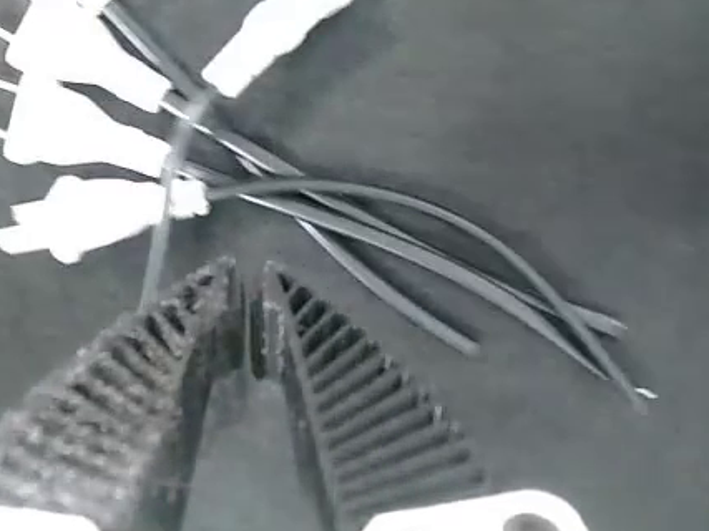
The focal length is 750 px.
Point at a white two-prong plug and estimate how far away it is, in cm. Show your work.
Pixel: (60, 43)
Edge pixels: (63, 81), (85, 10)
Size in the image = sqrt((85 - 63)^2 + (81 - 10)^2) = 74 px
True size ≈ 1.9 cm
Distance = focal length * true size / size in the image = 750 * 1.9 / 74 = 19.3 cm
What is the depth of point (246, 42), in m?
0.19
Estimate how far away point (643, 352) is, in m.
0.19
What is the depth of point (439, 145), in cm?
19.2
